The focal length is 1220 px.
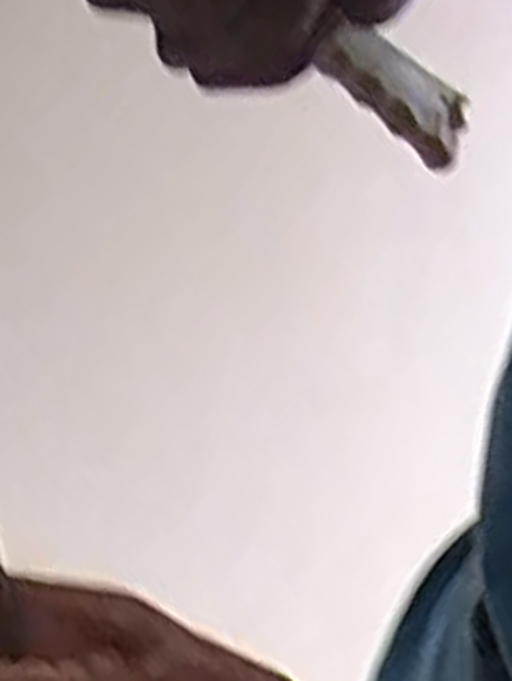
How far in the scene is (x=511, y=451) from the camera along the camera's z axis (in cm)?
38.5

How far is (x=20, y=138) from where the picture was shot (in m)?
0.76

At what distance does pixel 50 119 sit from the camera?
0.77 metres

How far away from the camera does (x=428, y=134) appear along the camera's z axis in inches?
15.99

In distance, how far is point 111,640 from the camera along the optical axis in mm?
275

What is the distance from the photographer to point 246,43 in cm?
33.2

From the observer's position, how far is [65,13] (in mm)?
745
